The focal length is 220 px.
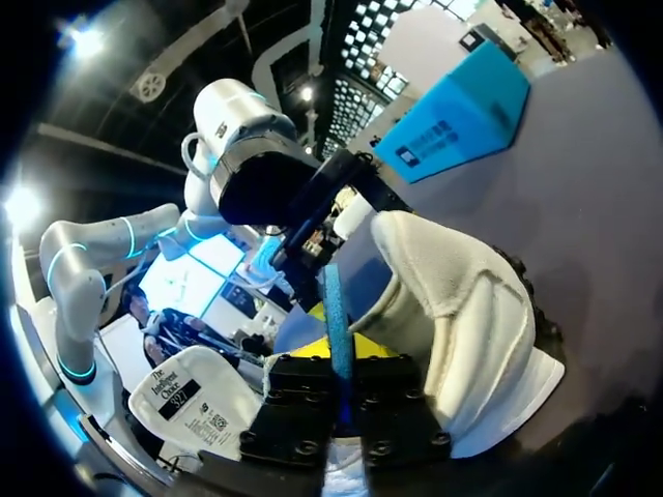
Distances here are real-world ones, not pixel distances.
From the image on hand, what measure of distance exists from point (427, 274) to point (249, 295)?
15.455 ft

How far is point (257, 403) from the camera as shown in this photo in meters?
0.105

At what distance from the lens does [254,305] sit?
4212 mm

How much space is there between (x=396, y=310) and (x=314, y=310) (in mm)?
92

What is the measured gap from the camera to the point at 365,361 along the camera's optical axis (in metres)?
0.084

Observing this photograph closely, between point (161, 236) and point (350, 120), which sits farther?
point (350, 120)

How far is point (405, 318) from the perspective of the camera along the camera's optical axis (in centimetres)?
11.8

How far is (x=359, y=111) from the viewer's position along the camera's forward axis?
6.308 meters

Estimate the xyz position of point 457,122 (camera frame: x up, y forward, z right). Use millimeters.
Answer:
(213, 271, 179)

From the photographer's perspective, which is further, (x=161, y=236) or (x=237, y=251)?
(x=237, y=251)

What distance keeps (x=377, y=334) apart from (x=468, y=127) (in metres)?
0.336

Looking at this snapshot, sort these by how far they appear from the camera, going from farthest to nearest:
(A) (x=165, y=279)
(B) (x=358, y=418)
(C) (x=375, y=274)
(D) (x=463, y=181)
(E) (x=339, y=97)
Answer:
(E) (x=339, y=97) > (A) (x=165, y=279) > (C) (x=375, y=274) > (D) (x=463, y=181) > (B) (x=358, y=418)

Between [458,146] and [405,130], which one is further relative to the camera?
[405,130]

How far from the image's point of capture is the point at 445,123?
0.957ft

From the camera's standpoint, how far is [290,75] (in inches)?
184.16

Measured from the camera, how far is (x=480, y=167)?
28.5cm

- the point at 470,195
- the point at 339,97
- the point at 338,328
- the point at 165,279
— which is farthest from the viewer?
the point at 339,97

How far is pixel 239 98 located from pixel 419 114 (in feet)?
0.967

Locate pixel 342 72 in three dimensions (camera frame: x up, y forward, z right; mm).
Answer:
(6052, 5403, -126)

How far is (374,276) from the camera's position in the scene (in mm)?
381

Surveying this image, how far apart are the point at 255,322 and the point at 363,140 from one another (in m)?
6.268

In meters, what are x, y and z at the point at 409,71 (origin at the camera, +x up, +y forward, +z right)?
(4.792, 4.039, 1.666)

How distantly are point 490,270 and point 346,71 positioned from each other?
8050mm
